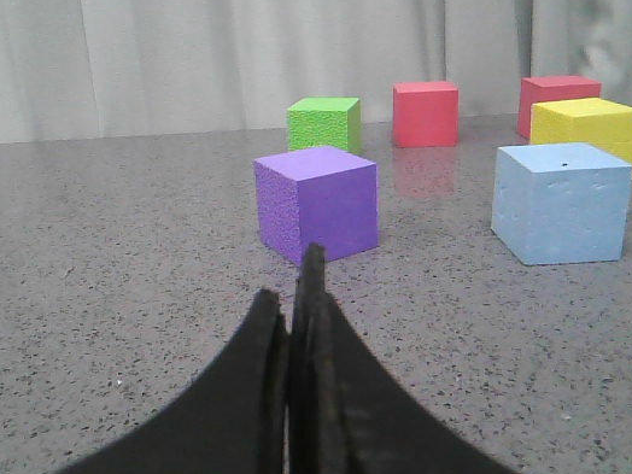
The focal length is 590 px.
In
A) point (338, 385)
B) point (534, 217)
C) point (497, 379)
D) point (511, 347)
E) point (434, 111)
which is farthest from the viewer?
point (434, 111)

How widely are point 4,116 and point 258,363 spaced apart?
76.2 centimetres

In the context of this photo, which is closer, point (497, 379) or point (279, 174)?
point (497, 379)

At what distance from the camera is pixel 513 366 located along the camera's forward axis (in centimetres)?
27.7

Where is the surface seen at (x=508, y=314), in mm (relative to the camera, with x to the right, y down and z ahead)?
(101, 40, 317)

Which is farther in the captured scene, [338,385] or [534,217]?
[534,217]

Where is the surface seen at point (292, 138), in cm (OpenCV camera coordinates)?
(-2.3, -9.5, 56.2)

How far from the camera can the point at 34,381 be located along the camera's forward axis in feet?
0.915

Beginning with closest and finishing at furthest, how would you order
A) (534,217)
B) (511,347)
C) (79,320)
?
1. (511,347)
2. (79,320)
3. (534,217)

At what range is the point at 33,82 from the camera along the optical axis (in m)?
0.710

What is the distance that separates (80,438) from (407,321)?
0.164 metres

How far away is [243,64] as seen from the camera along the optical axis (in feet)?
2.371

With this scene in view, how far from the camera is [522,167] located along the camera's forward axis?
1.179ft

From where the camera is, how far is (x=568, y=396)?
0.257 m

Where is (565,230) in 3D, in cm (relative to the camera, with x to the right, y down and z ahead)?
(14.9, -0.4, 36.1)

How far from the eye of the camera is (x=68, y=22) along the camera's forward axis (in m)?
0.686

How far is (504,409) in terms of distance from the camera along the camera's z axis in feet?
0.824

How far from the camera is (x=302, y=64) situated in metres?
0.728

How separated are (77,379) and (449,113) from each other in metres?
0.463

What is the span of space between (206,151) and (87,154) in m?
0.137

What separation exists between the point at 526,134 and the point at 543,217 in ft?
1.042

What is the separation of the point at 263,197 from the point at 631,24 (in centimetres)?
59.4

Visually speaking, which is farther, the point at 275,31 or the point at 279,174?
the point at 275,31
